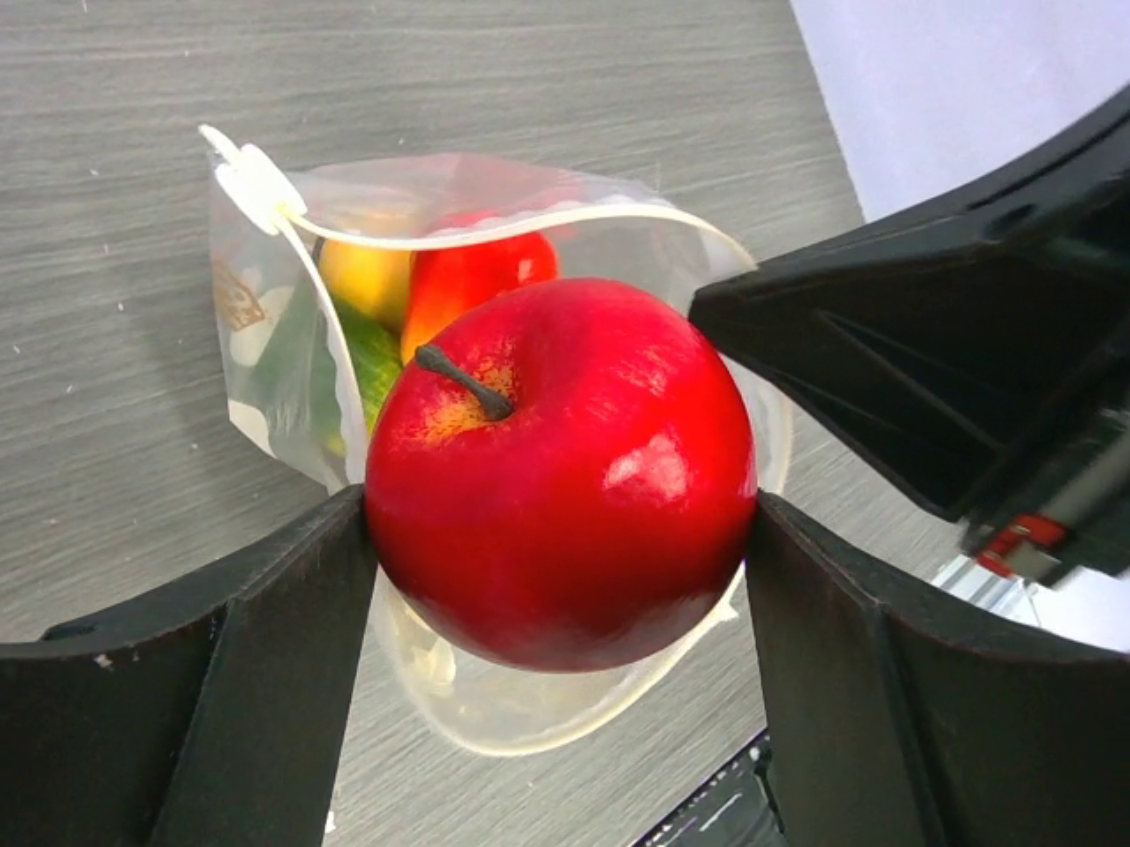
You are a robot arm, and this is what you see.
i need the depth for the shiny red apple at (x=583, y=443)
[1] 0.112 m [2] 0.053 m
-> [1] 0.112 m
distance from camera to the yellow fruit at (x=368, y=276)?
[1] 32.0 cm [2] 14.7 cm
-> [1] 32.0 cm
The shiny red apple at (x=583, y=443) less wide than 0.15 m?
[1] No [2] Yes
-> [2] Yes
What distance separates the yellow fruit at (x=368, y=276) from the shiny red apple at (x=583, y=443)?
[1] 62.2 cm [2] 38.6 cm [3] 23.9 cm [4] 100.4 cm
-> [3] 23.9 cm
